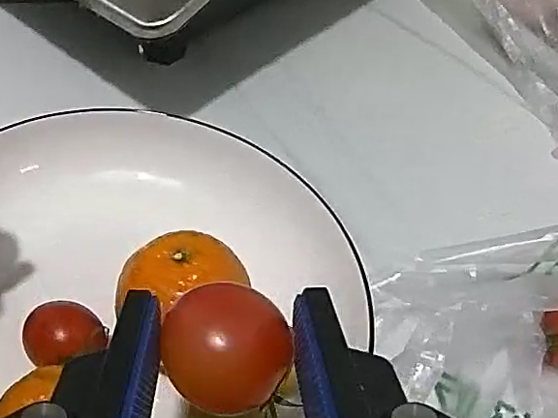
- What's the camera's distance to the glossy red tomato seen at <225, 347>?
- Roughly 11.2cm.
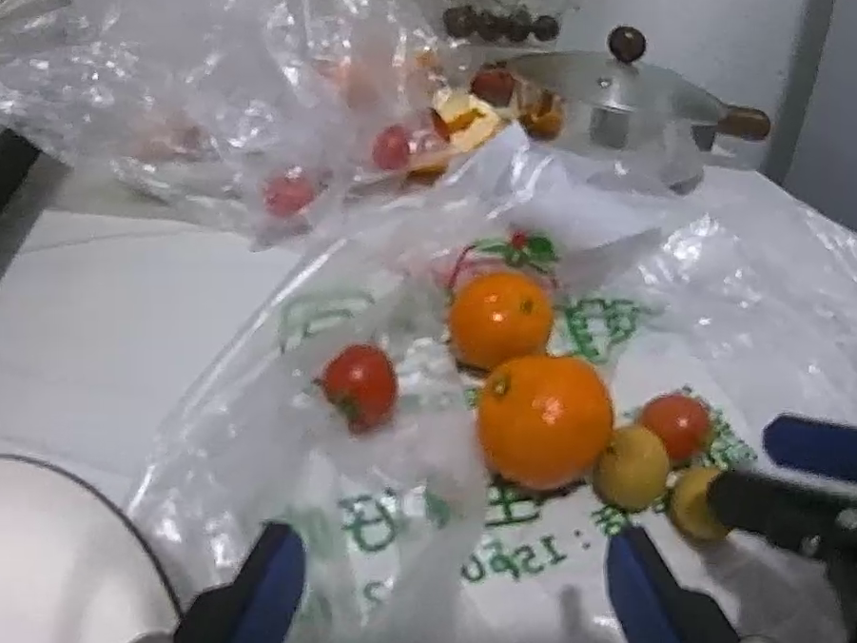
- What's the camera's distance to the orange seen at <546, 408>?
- Roughly 17.3cm.
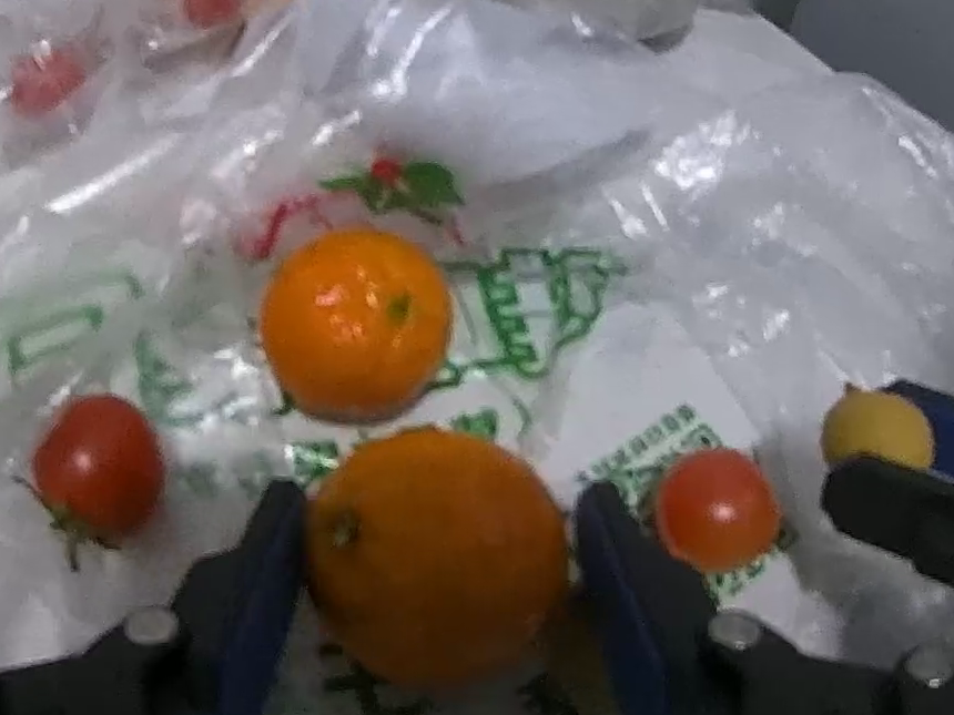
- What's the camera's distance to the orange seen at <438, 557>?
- Roughly 9.5cm.
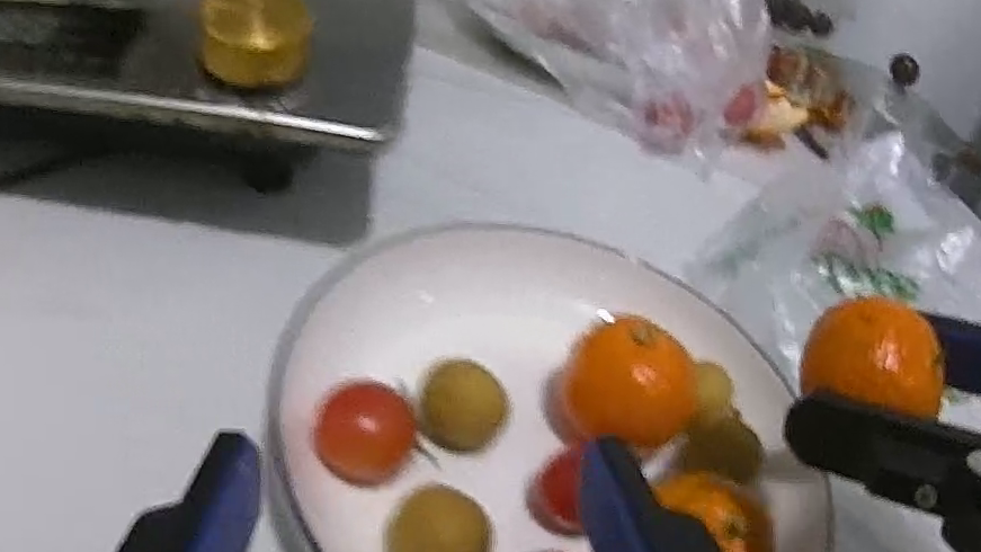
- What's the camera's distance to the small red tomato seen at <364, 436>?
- Roughly 17.8cm.
